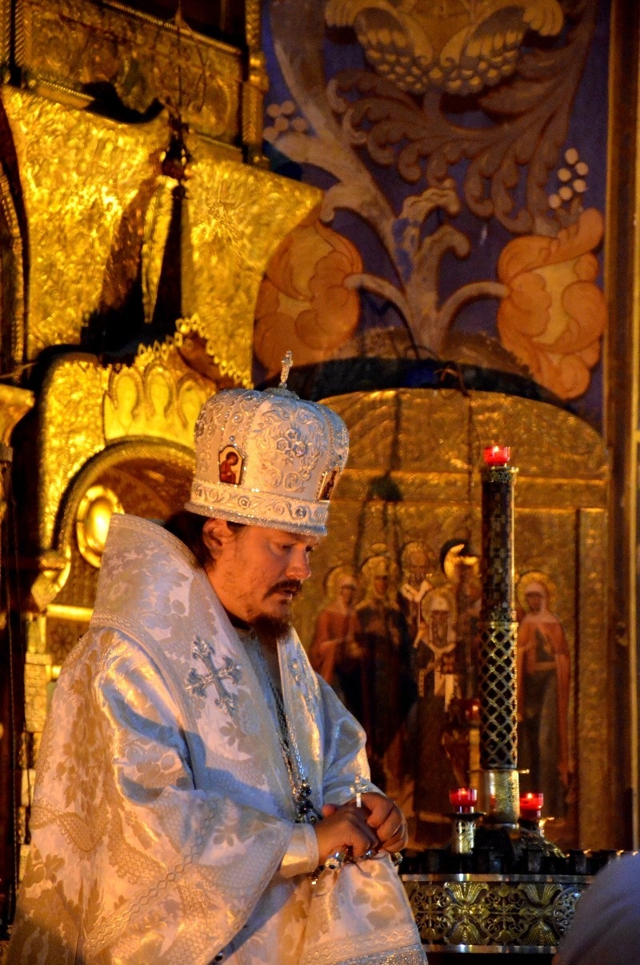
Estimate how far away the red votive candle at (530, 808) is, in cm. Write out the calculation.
Edges: (531, 792), (531, 821)
True size ≈ 10.4 cm
Apparent size = 821 - 792 = 29 px
Focal length ≈ 1670 px
Distance = focal length · true size / apparent size = 1670 · 10.4 / 29 = 598.9 cm
